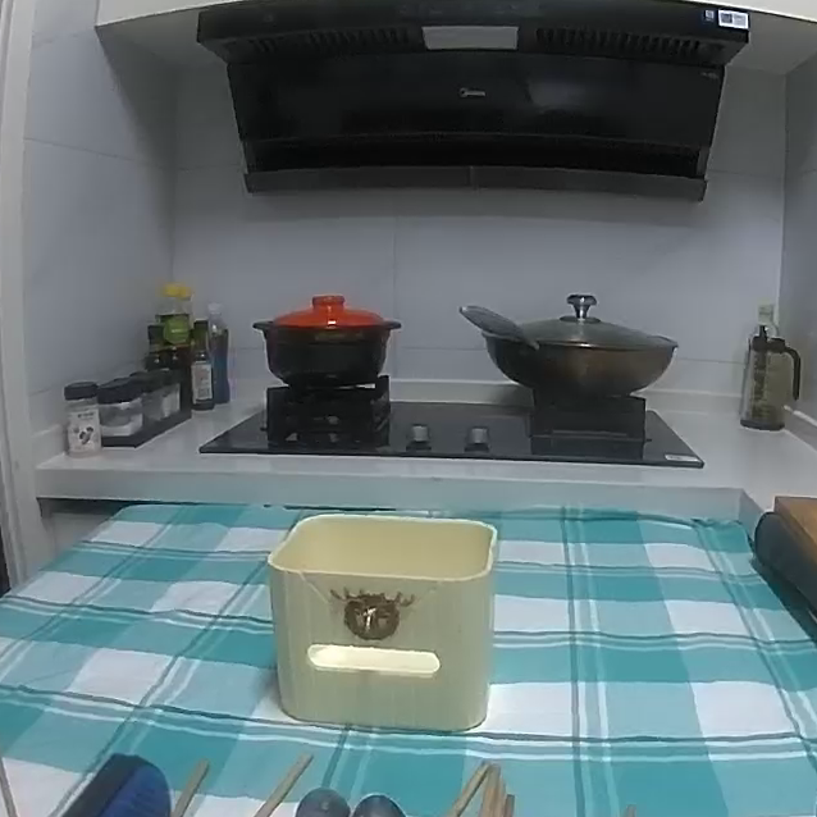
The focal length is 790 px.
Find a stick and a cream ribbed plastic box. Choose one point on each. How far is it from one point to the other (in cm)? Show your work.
Stick: pixel (300, 765), depth ~ 51.9 cm
Cream ribbed plastic box: pixel (386, 603), depth ~ 53.8 cm
Gap across the image ~ 12.7 cm
Depth gap = 53.8 - 51.9 = 1.9 cm
Distance = sqrt(gap across the image**2 + depth gap**2) = sqrt(12.7**2 + 1.9**2) = 12.8 cm
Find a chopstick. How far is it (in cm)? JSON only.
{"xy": [485, 771], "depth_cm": 52.2}
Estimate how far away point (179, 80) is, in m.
1.38
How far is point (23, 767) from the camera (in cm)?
48.0
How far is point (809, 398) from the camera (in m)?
1.34
